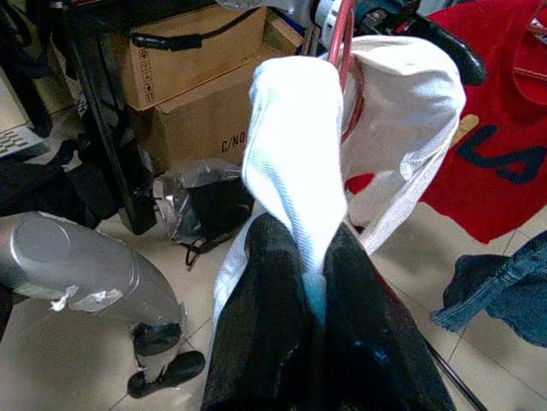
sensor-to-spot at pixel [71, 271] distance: 14 inches
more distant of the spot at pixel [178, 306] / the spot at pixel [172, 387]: the spot at pixel [172, 387]
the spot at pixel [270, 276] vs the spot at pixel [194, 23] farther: the spot at pixel [194, 23]
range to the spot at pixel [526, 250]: 16 inches
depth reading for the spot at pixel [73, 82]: 31 inches
